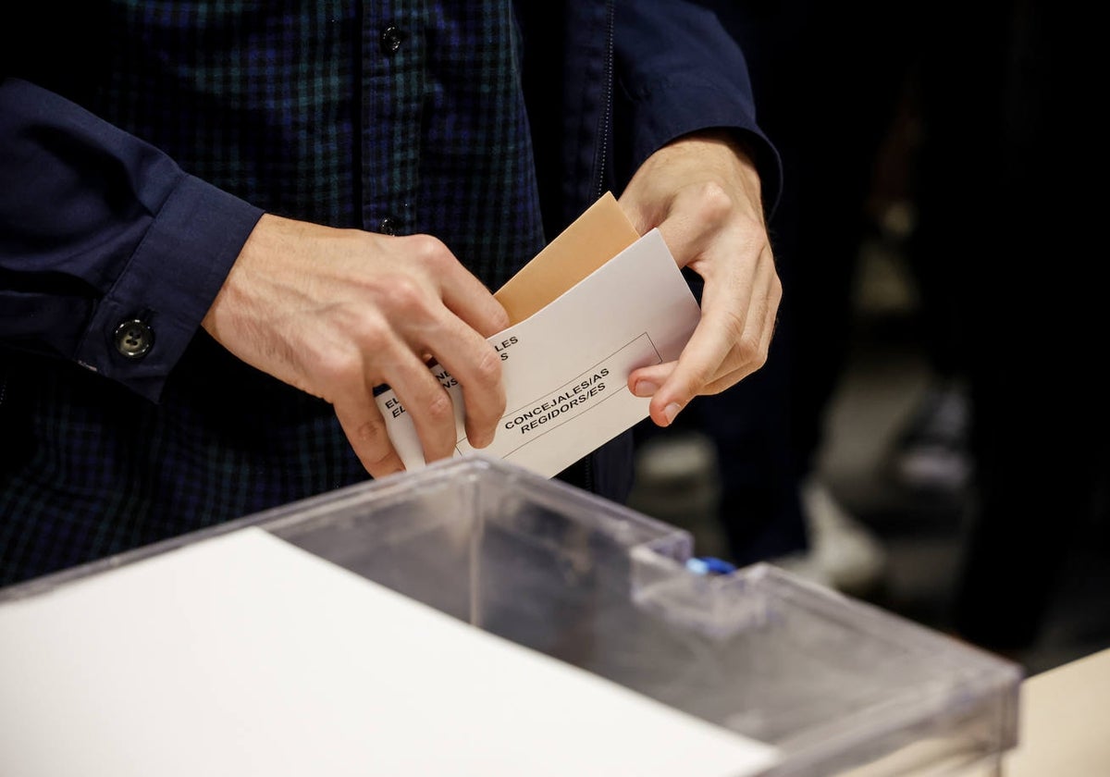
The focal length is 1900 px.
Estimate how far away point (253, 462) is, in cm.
100.7
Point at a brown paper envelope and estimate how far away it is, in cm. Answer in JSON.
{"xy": [568, 259], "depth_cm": 89.7}
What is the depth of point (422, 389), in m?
0.862
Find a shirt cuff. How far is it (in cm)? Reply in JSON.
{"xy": [167, 287], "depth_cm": 90.1}
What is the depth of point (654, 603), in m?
0.688
